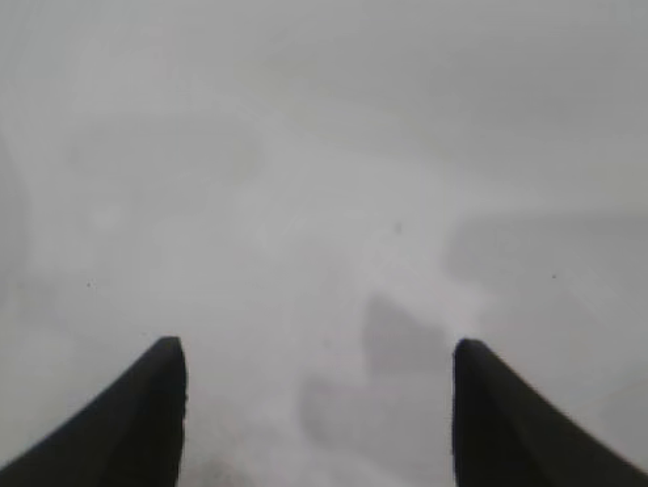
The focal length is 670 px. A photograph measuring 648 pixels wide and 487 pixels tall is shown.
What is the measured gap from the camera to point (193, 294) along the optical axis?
10.80 inches

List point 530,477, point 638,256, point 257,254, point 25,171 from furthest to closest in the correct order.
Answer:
point 25,171
point 257,254
point 638,256
point 530,477

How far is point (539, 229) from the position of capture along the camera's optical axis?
0.234 m

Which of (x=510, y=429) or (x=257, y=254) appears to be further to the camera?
(x=257, y=254)

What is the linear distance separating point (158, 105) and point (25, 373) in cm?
13.0

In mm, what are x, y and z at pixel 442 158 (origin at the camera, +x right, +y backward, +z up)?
(44, -249, 32)

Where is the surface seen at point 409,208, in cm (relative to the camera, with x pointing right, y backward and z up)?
(3.2, -25.0, 1.3)

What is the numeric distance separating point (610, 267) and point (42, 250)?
234 mm

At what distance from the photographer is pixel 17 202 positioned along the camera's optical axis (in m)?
0.312

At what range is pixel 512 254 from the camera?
0.235 m

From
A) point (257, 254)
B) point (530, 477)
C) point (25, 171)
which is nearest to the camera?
point (530, 477)

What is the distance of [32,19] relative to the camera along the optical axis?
32.7cm

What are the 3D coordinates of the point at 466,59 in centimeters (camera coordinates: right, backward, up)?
(5.4, -25.2, 6.9)

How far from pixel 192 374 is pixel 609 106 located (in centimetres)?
18.4

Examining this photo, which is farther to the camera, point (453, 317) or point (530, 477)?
point (453, 317)

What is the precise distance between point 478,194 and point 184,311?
12.5 cm

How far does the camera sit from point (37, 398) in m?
0.292

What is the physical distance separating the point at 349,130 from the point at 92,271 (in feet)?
0.417

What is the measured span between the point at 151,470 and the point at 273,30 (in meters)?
0.219

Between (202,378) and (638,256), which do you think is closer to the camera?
(638,256)

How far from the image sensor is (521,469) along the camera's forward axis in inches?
3.50

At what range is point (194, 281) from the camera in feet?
0.903

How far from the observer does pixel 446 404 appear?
23.5cm
